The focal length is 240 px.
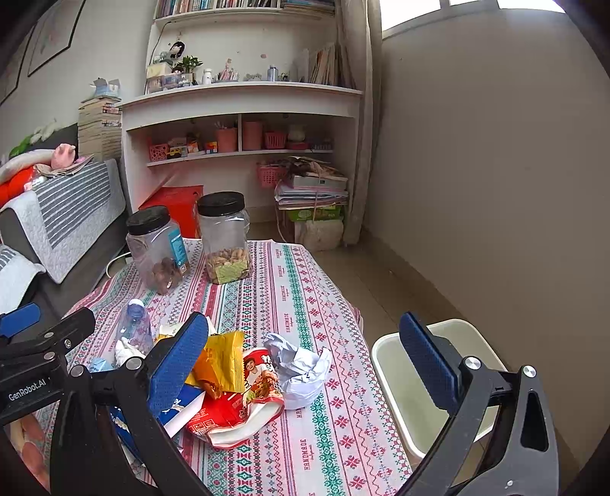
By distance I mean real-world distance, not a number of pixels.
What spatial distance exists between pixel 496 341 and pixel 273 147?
1229mm

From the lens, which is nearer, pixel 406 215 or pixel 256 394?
pixel 256 394

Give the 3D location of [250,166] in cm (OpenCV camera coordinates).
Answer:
(-30.9, -46.6, 124.9)

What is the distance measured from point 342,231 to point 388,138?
18.93 inches

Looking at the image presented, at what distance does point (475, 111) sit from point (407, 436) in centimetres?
78.0

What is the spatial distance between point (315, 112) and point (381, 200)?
485mm

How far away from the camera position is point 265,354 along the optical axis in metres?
0.258

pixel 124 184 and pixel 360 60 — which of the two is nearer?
pixel 360 60

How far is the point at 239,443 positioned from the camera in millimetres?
189

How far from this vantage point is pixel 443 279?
2.284ft

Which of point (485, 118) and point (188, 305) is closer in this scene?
point (188, 305)

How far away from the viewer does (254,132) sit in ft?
3.400

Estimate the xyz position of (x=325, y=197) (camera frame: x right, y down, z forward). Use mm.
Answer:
(90, -228, 1016)

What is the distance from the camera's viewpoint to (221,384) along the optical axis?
8.75 inches

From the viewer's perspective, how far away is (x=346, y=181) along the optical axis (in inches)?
40.32

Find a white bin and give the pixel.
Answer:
(389, 382)

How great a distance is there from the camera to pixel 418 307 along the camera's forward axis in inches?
30.37

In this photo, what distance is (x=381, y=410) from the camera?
0.232 m

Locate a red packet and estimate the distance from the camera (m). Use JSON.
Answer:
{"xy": [244, 401], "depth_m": 0.208}
